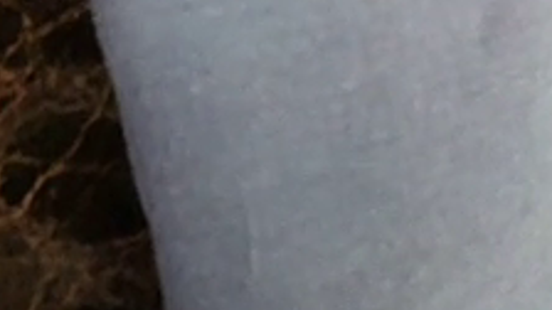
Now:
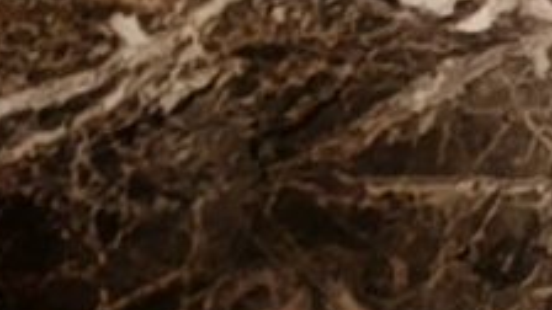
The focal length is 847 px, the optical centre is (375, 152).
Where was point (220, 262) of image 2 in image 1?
out of view
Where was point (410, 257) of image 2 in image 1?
out of view
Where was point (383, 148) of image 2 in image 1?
out of view
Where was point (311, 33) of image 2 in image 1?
out of view
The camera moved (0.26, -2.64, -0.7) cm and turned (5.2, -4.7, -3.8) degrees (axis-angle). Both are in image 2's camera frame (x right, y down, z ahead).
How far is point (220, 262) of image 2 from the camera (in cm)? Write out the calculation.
Same point in image 1: out of view, so can't triangulate
Depth by eye: about 10.6 cm
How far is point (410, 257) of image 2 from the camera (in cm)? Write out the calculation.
Same point in image 1: out of view, so can't triangulate
Depth by eye: about 11.7 cm
